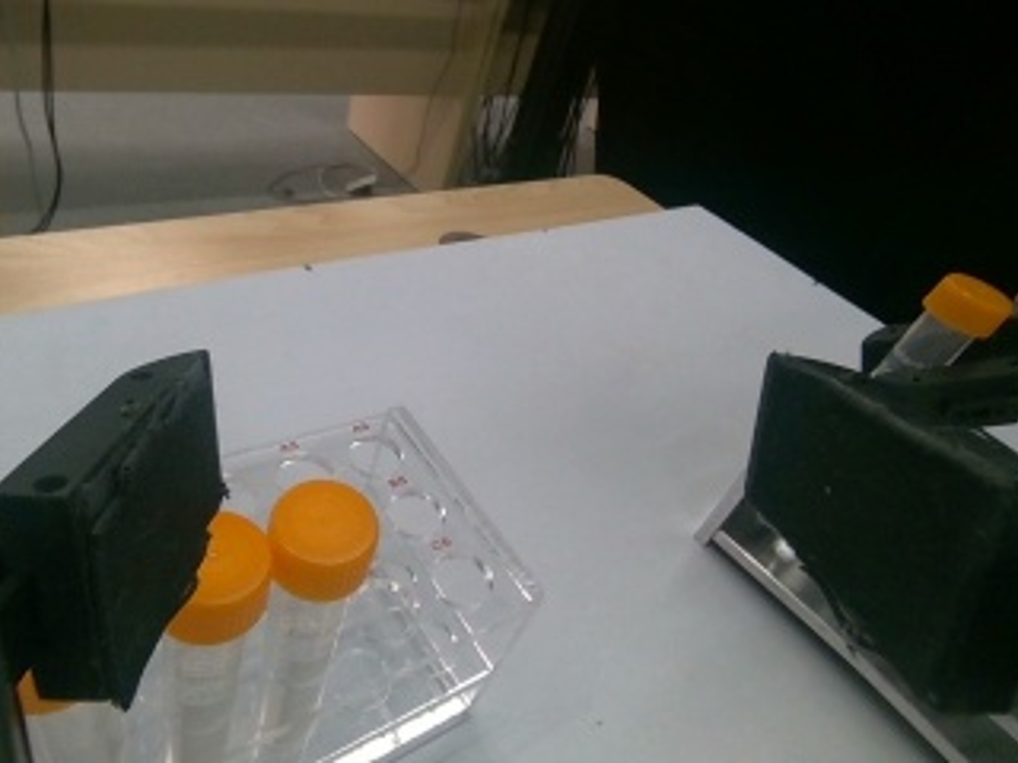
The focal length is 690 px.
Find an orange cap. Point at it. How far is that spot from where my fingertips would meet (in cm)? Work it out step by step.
Where the fingertips would meet: at (474, 394), depth ≈ 11.2 cm
Orange cap: at (322, 522), depth ≈ 12.9 cm
Forward = object depth − fingertip depth = 12.9 − 11.2 = 1.7 cm
Right of the fingertips ≈ -2.7 cm
Down from the fingertips ≈ 2.4 cm
Total distance = √(forward² + right² + down²) = √(1.7² + (-2.7)² + 2.4²) = 4.0 cm
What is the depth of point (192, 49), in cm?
141.5
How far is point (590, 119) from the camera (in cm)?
156.1
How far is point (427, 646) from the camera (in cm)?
17.3
